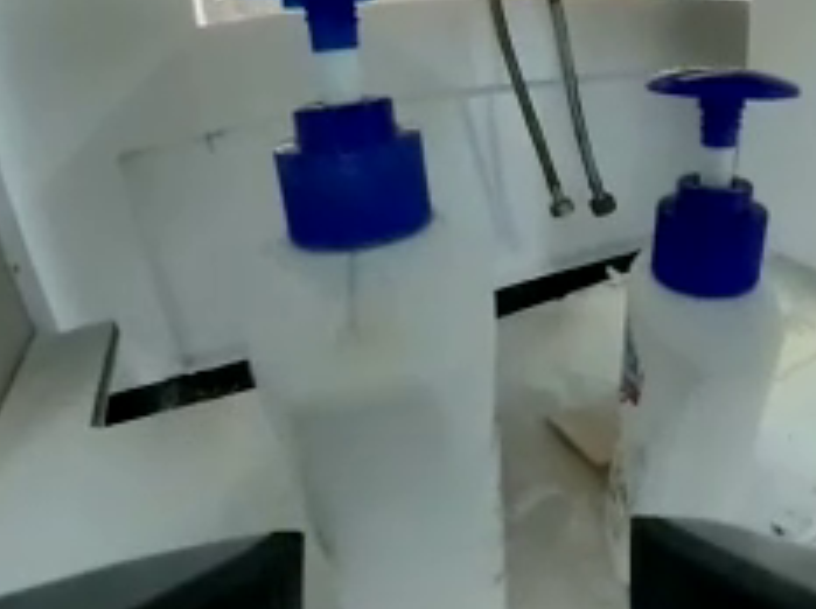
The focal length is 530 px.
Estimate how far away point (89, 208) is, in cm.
39.9
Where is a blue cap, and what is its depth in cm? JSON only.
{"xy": [705, 250], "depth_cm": 12.4}
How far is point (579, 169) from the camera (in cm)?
62.6
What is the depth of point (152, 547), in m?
0.19
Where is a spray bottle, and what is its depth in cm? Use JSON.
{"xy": [372, 313], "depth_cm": 8.9}
